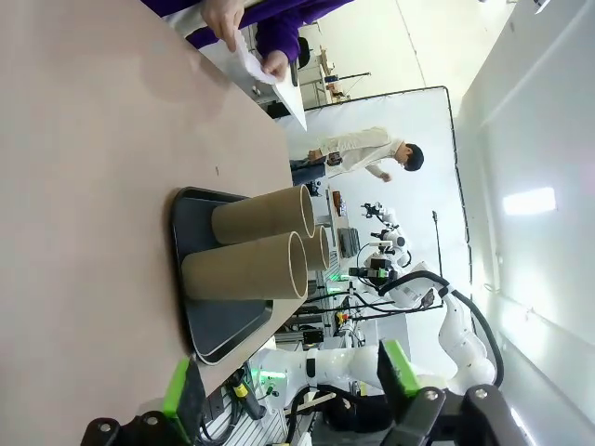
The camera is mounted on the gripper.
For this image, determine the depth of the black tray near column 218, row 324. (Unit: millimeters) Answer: Somewhere near 510mm.
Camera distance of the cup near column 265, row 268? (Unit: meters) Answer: About 0.385m.
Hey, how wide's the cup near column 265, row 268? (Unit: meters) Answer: That'd be about 0.071m.
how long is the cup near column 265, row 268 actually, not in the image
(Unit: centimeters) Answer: Roughly 16.8cm at its longest.
